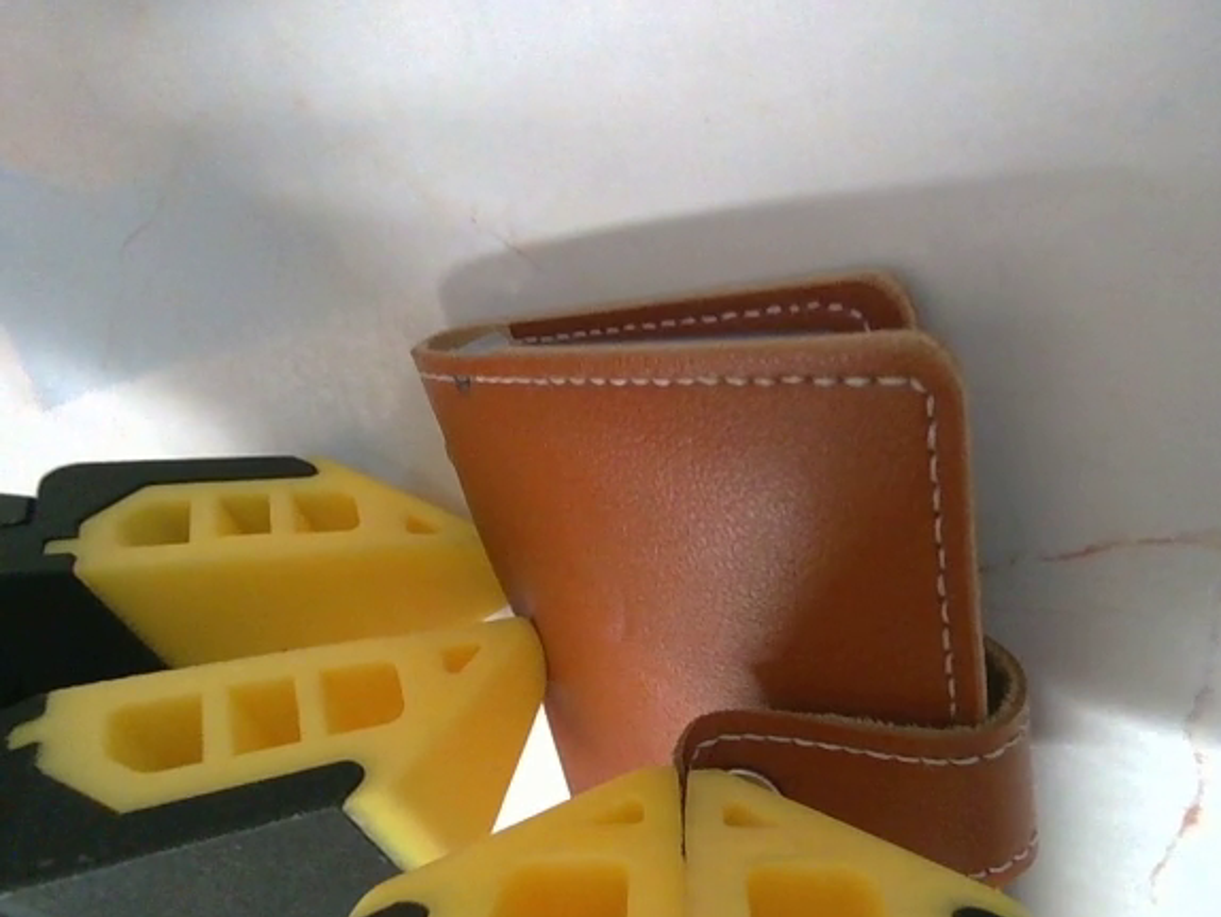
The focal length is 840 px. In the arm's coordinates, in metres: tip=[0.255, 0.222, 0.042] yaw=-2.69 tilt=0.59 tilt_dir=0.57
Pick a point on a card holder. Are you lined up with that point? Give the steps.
Card holder: pixel (724, 535)
Where the gripper would land: (748, 736)
Offset right in the picture ~ -0.004 m
Offset up in the picture ~ 0.029 m
Picture right, in the arm's axes = (cos(yaw), sin(yaw)) = (cos(-2.69), sin(-2.69)) = (-0.900, -0.436)
Picture up, in the arm's axes = (-sin(yaw), cos(yaw)) = (0.436, -0.900)
Move = offset right * picture right + offset up * picture up = -0.004 * (-0.900, -0.436) + 0.029 * (0.436, -0.900) = (0.016, -0.024) m
New position = tip + move = (0.255, 0.222) + (0.016, -0.024) = (0.271, 0.198) m
Distance to move = sqrt(0.016**2 + (-0.024)**2) = 0.029 m
Lined up (within 0.02 m)? 0.029 >= 0.02, so no
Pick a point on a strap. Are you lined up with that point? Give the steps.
Strap: pixel (894, 769)
Where the gripper would land: (748, 736)
Offset right in the picture ~ 0.020 m
Offset up in the picture ~ 0.011 m (as if seen from straight overhead; perspective puts the point's pixel below the landing spot)
Picture right, in the arm's axes = (cos(yaw), sin(yaw)) = (cos(-2.69), sin(-2.69)) = (-0.900, -0.436)
Picture up, in the arm's axes = (-sin(yaw), cos(yaw)) = (0.436, -0.900)
Move = offset right * picture right + offset up * picture up = 0.020 * (-0.900, -0.436) + 0.011 * (0.436, -0.900) = (-0.013, -0.019) m
New position = tip + move = (0.255, 0.222) + (-0.013, -0.019) = (0.242, 0.203) m
Distance to move = sqrt((-0.013)**2 + (-0.019)**2) = 0.023 m
Lined up (within 0.02 m)? 0.023 >= 0.02, so no
